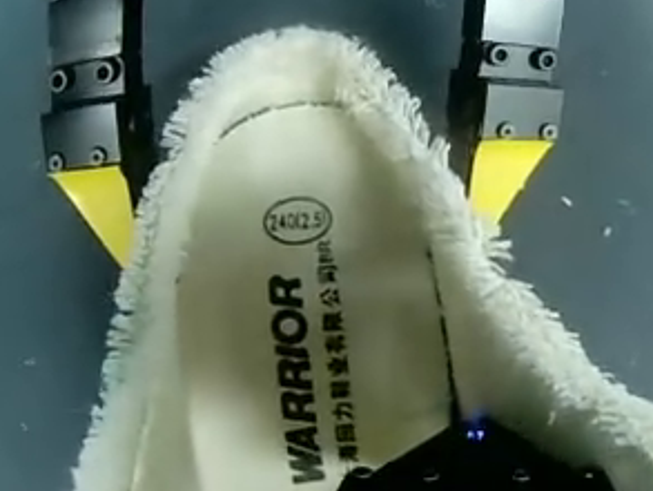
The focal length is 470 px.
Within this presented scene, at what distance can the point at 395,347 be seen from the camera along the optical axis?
110 mm

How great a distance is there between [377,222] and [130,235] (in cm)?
5.9

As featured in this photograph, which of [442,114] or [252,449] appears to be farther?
[442,114]

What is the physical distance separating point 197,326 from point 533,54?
102mm

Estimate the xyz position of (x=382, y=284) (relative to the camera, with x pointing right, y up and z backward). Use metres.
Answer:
(0.013, -0.009, -0.112)

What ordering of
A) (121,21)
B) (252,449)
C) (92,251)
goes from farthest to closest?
1. (92,251)
2. (252,449)
3. (121,21)

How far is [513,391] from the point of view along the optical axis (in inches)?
3.49

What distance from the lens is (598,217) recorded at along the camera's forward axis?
145 millimetres

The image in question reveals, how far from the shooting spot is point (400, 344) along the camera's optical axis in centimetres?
11.0

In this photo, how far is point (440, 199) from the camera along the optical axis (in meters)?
0.101

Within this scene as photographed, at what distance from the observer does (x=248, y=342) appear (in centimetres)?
11.1

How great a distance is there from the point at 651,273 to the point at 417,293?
0.336 feet

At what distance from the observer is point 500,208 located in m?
0.111

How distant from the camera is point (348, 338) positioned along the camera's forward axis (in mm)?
111

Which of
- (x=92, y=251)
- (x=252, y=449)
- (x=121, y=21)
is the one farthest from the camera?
(x=92, y=251)

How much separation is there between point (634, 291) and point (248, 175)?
0.442 ft

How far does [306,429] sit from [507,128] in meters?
0.085

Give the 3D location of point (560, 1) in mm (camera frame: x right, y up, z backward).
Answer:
(51, 59, -91)

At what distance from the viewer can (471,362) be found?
0.098m

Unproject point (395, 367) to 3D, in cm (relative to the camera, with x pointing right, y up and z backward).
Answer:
(1.6, -2.9, -10.9)

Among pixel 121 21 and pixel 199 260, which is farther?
pixel 199 260

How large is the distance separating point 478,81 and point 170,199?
76 millimetres

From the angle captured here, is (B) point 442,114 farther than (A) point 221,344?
Yes
